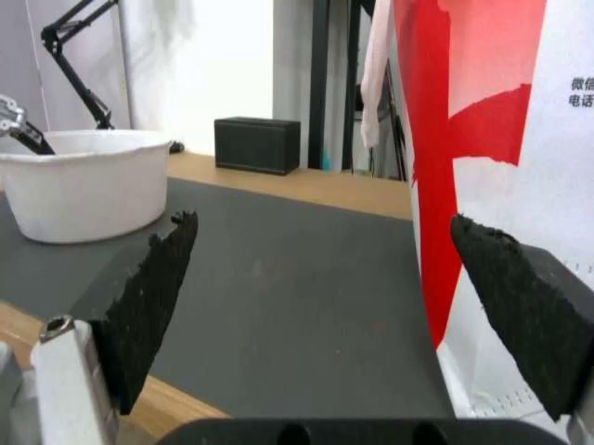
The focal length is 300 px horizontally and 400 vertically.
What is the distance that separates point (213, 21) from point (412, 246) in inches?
29.40

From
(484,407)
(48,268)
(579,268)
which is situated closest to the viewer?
(579,268)

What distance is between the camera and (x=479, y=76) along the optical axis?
17.5 centimetres

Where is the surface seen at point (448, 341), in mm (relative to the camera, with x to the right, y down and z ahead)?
(109, 64, 218)

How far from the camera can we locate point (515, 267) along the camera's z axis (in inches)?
3.65

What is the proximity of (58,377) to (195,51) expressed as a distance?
0.973m

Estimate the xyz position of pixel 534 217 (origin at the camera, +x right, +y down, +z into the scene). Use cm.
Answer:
(13.1, -0.3, 16.6)

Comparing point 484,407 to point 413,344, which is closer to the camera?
point 484,407

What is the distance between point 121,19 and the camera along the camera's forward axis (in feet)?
3.180

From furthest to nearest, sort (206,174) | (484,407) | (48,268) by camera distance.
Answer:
(206,174) > (48,268) > (484,407)

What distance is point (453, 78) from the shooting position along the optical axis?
0.189 meters

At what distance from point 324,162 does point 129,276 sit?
3.477ft

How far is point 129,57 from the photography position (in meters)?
0.995

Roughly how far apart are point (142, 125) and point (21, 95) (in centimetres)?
42.1

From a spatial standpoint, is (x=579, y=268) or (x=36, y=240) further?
(x=36, y=240)

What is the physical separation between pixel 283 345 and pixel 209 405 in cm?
7.4

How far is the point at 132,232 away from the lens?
1.431 feet

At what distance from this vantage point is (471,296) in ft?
0.633

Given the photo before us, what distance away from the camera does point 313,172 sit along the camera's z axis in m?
0.807

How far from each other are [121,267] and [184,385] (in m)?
0.171

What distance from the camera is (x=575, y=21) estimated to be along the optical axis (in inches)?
5.76

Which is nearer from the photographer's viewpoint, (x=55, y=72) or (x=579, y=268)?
(x=579, y=268)

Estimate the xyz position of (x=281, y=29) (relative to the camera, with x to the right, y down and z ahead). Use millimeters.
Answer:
(-46, -412, 852)
